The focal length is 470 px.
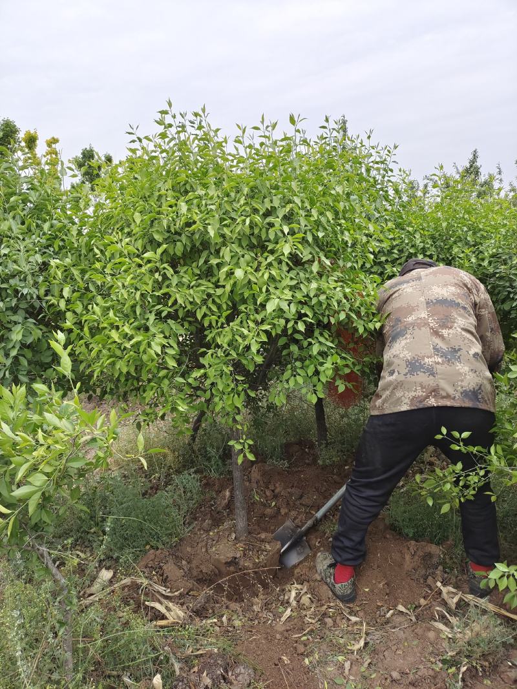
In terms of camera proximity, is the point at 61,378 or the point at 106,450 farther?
the point at 61,378

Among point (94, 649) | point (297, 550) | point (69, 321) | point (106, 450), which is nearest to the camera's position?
point (106, 450)

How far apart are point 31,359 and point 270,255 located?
5.33ft

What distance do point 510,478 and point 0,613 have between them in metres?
2.45

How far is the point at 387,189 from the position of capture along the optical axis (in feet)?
11.8

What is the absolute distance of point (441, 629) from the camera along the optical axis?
249cm

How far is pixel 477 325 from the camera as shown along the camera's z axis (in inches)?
111

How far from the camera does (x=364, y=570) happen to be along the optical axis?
2941 mm

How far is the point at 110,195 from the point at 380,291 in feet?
5.71

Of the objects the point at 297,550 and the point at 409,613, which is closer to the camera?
the point at 409,613

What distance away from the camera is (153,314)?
2.49 m

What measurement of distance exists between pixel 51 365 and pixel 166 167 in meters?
1.41

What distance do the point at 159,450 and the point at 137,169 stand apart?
5.83 feet

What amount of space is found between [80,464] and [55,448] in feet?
0.33

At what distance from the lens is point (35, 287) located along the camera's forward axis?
2.76 metres

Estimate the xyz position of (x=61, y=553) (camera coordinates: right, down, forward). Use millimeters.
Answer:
(-839, 893, 2018)

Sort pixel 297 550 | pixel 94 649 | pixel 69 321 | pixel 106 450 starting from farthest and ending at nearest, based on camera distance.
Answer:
pixel 297 550
pixel 69 321
pixel 94 649
pixel 106 450

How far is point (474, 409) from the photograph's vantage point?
2.47 m

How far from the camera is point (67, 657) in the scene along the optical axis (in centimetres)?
197

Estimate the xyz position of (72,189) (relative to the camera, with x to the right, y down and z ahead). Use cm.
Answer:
(-126, -105, 319)

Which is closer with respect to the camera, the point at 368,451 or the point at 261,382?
the point at 368,451

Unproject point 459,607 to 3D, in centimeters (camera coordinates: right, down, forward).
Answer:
(113, 148, 267)

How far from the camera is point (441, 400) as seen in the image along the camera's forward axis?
2.44 metres
